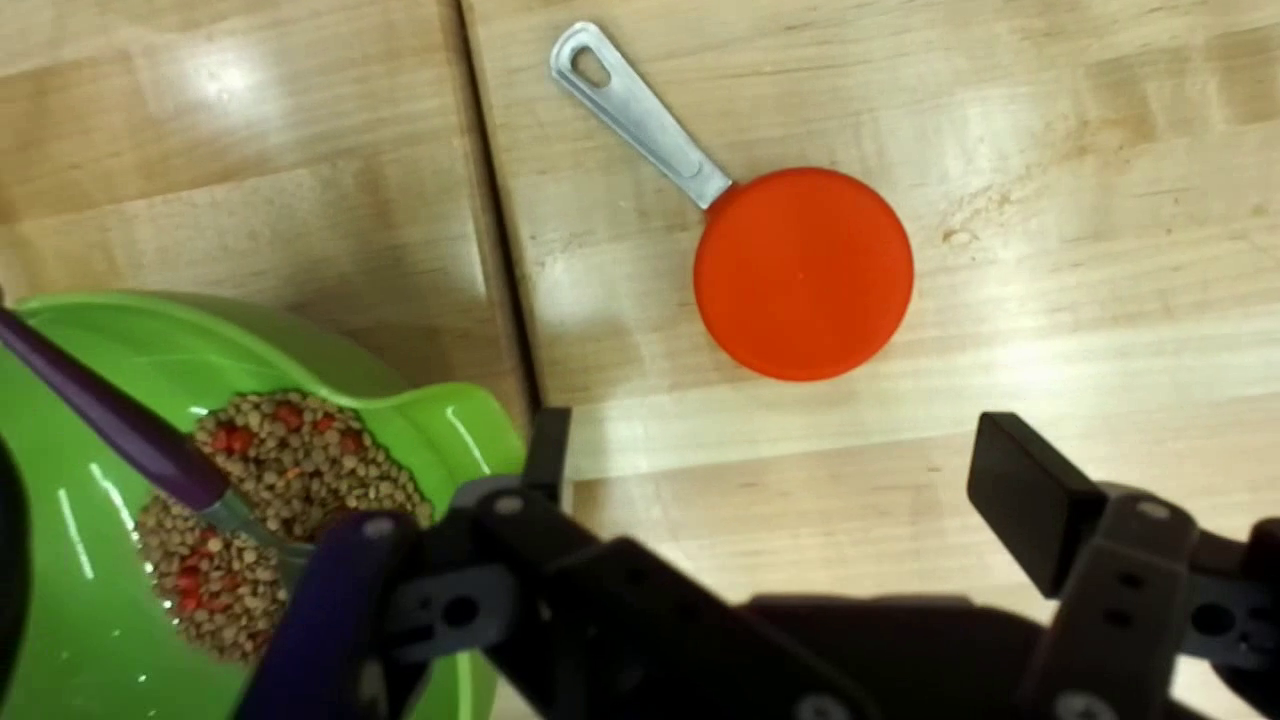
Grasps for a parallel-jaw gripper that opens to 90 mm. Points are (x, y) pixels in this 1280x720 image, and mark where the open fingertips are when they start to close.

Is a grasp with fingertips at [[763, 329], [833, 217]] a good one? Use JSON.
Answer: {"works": false, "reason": "too_narrow"}

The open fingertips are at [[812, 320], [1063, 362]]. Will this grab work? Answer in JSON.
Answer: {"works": false, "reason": "finger_hits_object"}

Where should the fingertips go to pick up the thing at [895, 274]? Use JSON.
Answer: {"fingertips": [[721, 378], [879, 162]]}

